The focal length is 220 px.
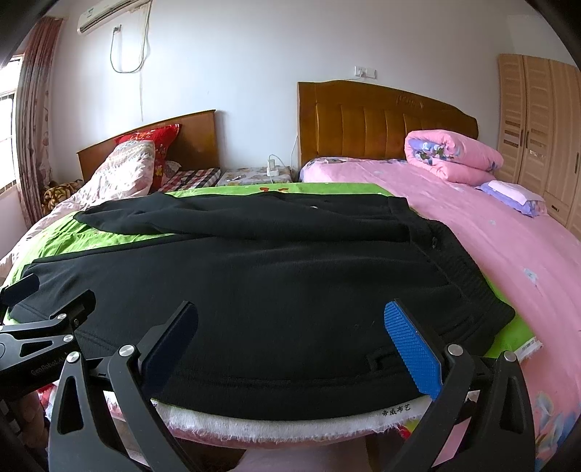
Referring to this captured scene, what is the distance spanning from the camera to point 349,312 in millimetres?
217

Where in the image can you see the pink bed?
(508, 247)

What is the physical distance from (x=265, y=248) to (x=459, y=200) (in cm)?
90.7

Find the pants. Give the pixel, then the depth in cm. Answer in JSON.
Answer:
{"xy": [276, 276], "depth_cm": 26.2}

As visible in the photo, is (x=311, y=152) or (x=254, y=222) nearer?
(x=254, y=222)

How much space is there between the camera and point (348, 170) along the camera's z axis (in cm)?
112.2

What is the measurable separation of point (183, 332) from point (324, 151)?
1.52 m

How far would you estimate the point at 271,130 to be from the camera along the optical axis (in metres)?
1.50

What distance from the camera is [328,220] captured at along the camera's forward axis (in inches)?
13.35

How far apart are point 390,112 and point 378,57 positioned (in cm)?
50.3

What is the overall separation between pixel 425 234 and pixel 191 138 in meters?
1.65

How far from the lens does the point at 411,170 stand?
117.9 centimetres

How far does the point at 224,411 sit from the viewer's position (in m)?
0.13

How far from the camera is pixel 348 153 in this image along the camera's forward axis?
4.747ft

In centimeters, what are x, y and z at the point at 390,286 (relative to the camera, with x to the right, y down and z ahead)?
(11.7, 5.5, 24.7)

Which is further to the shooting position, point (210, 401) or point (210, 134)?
point (210, 134)

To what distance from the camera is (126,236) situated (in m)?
0.36

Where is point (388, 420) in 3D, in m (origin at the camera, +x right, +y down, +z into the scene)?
(0.074, 0.138, 0.119)

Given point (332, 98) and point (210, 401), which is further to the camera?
point (332, 98)
